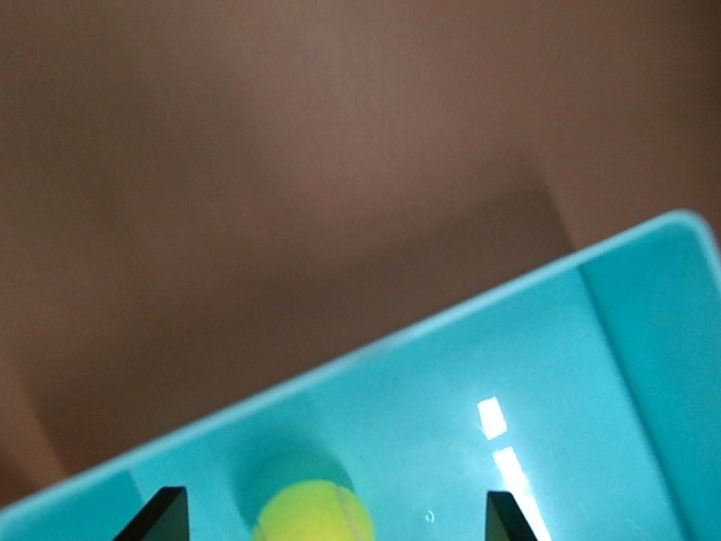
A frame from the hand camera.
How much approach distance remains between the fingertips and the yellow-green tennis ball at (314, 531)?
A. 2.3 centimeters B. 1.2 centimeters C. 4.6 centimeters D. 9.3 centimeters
D
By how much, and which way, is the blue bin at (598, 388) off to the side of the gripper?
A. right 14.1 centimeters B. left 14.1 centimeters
A
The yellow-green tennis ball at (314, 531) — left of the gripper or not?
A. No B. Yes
B
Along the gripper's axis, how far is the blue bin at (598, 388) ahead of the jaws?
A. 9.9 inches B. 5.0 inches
B
